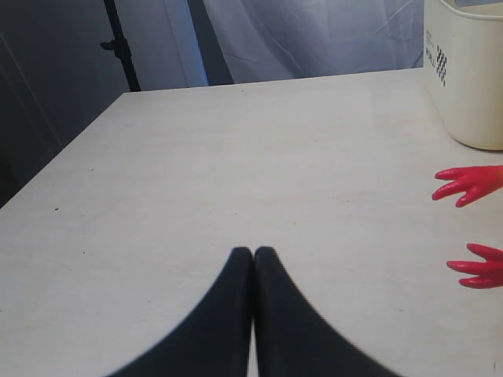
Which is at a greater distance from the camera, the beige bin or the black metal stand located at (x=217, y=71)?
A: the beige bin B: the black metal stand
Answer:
B
